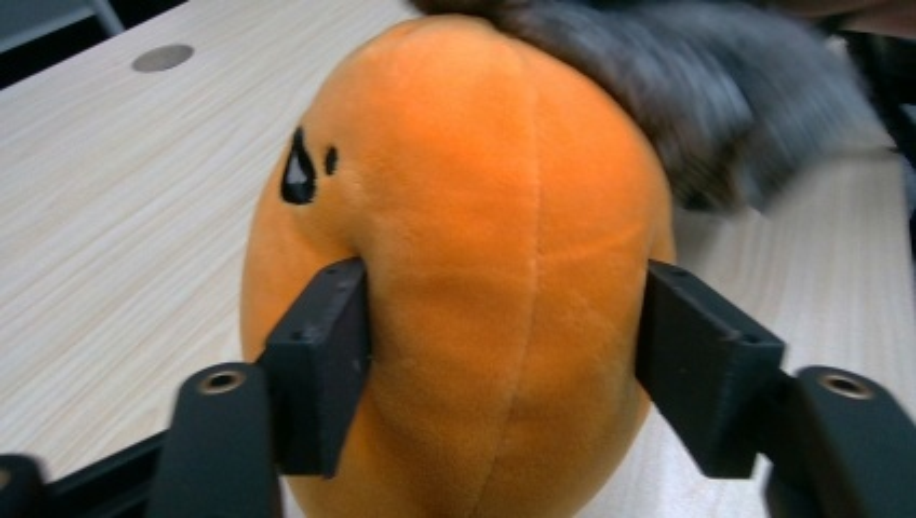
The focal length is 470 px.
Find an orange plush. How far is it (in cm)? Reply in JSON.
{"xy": [476, 249], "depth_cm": 7.6}
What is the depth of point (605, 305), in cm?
8.1
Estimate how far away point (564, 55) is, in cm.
10.8
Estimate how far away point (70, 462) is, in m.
0.174
